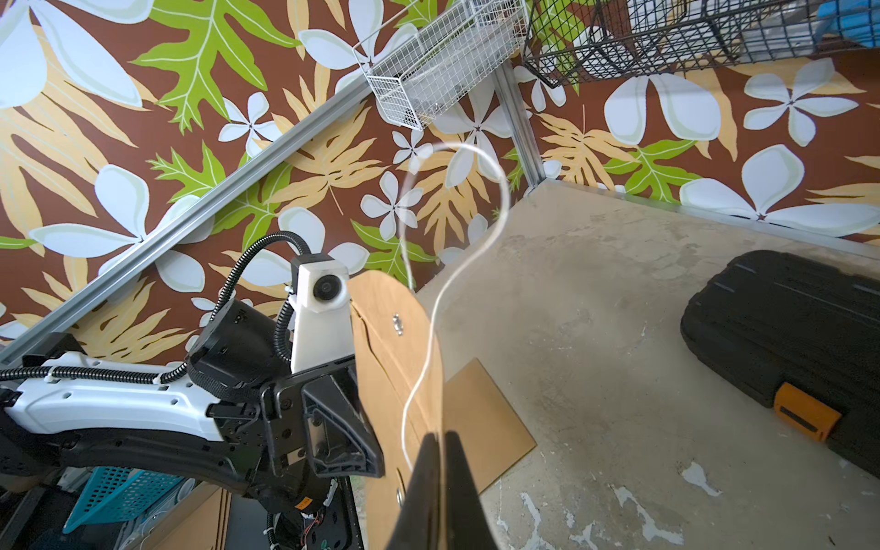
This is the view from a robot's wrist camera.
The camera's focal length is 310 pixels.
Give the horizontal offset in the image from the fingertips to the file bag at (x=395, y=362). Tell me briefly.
About 2.2 centimeters to the left.

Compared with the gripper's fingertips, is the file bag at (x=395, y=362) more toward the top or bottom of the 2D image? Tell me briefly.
The file bag at (x=395, y=362) is closer to the top edge than the gripper's fingertips.

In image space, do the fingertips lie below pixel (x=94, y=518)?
No.

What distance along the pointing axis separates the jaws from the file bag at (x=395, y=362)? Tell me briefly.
5.2 centimeters ahead.

